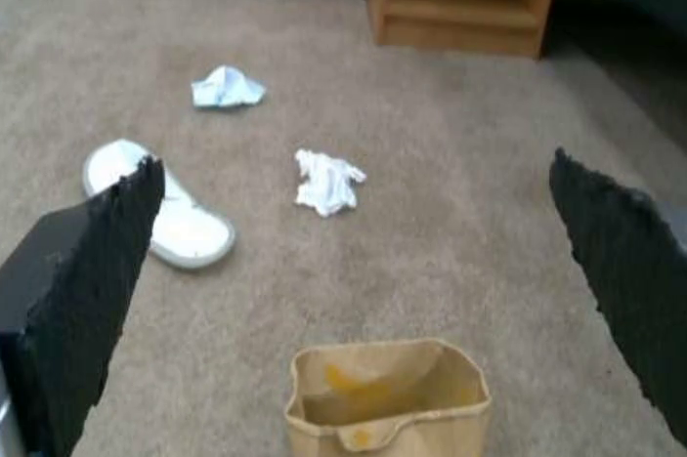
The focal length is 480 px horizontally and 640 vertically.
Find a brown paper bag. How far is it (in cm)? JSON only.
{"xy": [390, 413], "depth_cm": 44.2}
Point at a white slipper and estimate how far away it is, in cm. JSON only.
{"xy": [192, 237], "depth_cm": 59.7}
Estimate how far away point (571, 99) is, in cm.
101.4
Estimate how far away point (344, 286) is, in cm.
59.1
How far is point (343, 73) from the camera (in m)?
1.028
